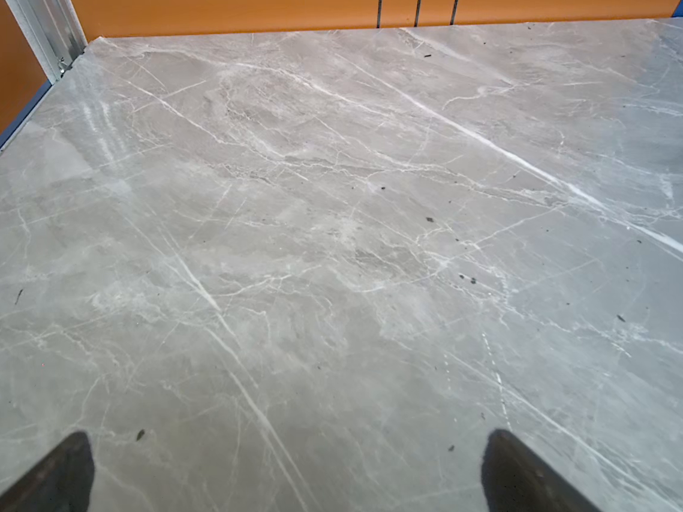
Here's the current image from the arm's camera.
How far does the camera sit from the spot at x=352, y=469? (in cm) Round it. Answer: 16 centimeters
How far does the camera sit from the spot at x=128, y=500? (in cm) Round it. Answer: 15 centimeters
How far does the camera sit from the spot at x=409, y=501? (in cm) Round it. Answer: 15 centimeters
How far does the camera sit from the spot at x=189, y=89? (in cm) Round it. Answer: 31 centimeters
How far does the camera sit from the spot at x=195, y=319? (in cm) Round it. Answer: 19 centimeters
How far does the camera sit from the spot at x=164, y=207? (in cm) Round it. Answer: 23 centimeters
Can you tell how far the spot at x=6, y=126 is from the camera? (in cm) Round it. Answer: 34 centimeters
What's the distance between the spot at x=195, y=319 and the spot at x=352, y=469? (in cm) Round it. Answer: 9 centimeters
